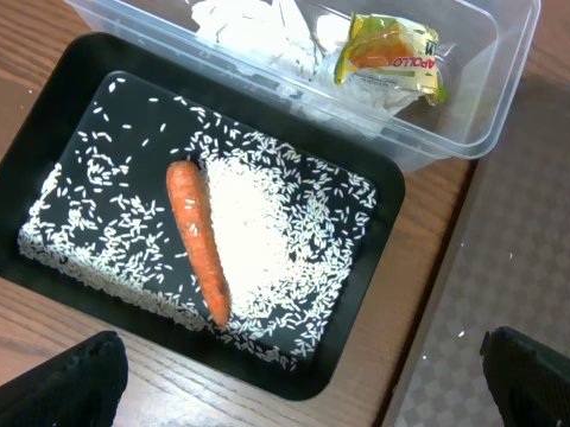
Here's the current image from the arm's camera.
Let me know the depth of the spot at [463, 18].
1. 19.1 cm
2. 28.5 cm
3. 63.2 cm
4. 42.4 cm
2
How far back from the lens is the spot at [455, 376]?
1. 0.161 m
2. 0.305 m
2
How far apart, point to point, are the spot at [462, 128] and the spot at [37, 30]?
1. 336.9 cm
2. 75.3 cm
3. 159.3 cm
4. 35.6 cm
4
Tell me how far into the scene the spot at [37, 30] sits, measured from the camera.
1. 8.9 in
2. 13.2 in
2
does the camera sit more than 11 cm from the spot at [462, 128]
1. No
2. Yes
2
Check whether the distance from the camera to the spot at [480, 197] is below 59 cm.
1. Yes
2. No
1
